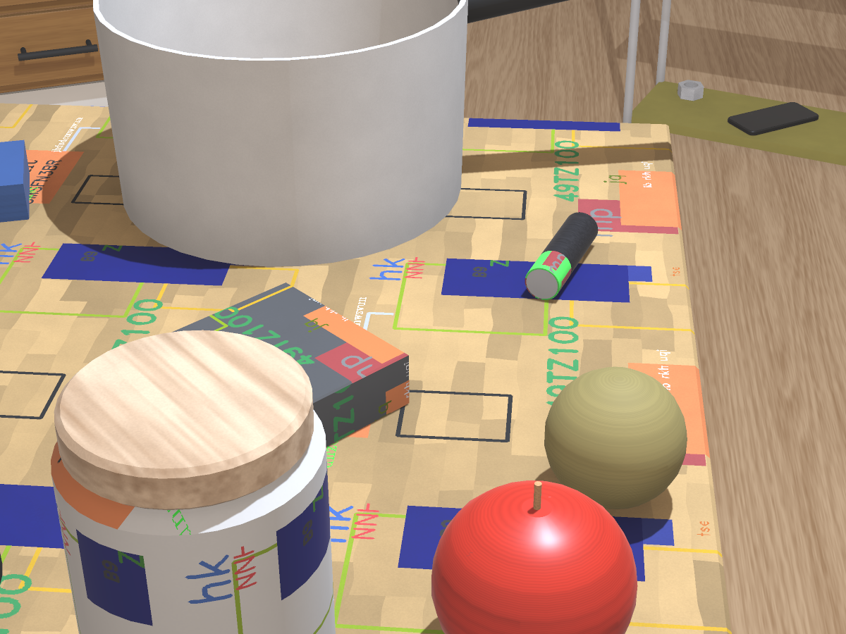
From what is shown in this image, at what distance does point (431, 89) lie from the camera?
0.756 metres

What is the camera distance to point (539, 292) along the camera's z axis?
2.410 feet

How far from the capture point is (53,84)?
2282mm

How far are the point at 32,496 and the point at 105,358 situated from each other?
16.3cm

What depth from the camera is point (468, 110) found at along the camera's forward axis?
8.210 feet

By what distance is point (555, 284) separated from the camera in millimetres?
728

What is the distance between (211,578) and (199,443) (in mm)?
41

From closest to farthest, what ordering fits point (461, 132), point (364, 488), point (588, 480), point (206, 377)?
point (206, 377), point (588, 480), point (364, 488), point (461, 132)

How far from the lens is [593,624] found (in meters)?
0.480

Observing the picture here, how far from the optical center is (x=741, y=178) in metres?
2.272

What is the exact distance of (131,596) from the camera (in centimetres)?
43.8

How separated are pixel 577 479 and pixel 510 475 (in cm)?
4.9

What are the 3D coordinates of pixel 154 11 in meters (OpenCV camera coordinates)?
(-0.155, -0.177, 0.851)

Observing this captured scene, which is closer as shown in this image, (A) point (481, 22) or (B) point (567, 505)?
(B) point (567, 505)

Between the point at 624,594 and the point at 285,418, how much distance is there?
13.5cm

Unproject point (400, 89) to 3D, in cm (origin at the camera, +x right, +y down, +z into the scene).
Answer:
(-1.1, -11.4, 73.8)
